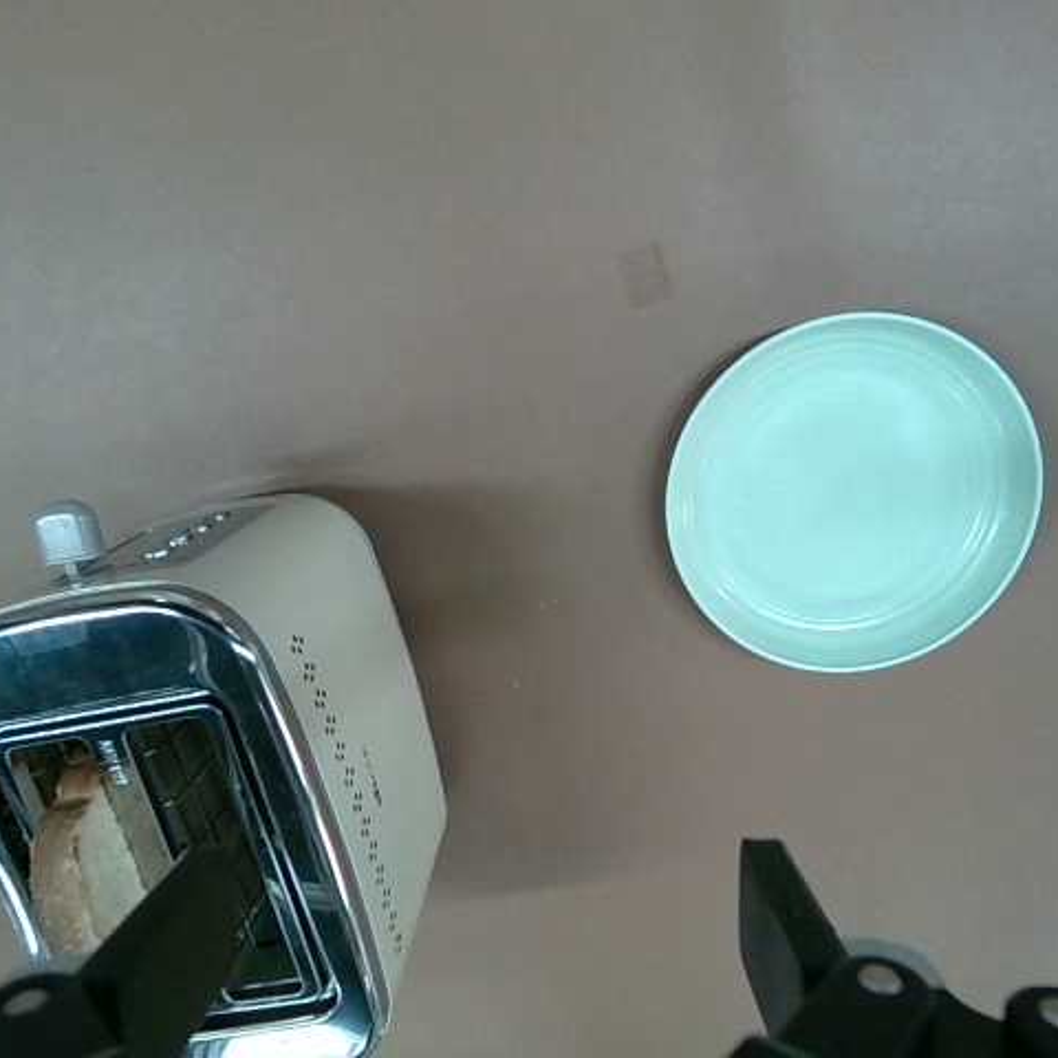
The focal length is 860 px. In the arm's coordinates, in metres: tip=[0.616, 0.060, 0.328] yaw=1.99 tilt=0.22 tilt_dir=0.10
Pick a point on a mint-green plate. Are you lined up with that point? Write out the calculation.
Mint-green plate: pixel (856, 483)
Where the gripper would land: (568, 474)
Error right in the image ≈ 0.160 m
Error up in the image ≈ -0.005 m
Image right, in the arm's axes = (cos(yaw), sin(yaw)) = (cos(1.99), sin(1.99)) = (-0.407, 0.913)
Image up, in the arm's axes = (-sin(yaw), cos(yaw)) = (-0.913, -0.407)
Move = error right × image right + error up × image up = 0.160 × (-0.407, 0.913) + (-0.005) × (-0.913, -0.407) = (-0.061, 0.148) m
Target = tip + move = (0.616, 0.060) + (-0.061, 0.148) = (0.555, 0.208) m
Distance to move = √((-0.061)² + 0.148²) = 0.160 m
Lined up (within 0.02 m)? 0.160 ≥ 0.02, so no
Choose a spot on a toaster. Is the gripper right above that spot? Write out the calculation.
Toaster: pixel (219, 662)
Where the gripper would land: (568, 474)
Error right in the image ≈ -0.128 m
Error up in the image ≈ -0.031 m
Image right, in the arm's axes = (cos(yaw), sin(yaw)) = (cos(1.99), sin(1.99)) = (-0.407, 0.913)
Image up, in the arm's axes = (-sin(yaw), cos(yaw)) = (-0.913, -0.407)
Move = error right × image right + error up × image up = -0.128 × (-0.407, 0.913) + (-0.031) × (-0.913, -0.407) = (0.080, -0.104) m
Target = tip + move = (0.616, 0.060) + (0.080, -0.104) = (0.696, -0.044) m
Distance to move = √(0.080² + (-0.104)²) = 0.131 m
Lined up (within 0.02 m)? 0.131 ≥ 0.02, so no
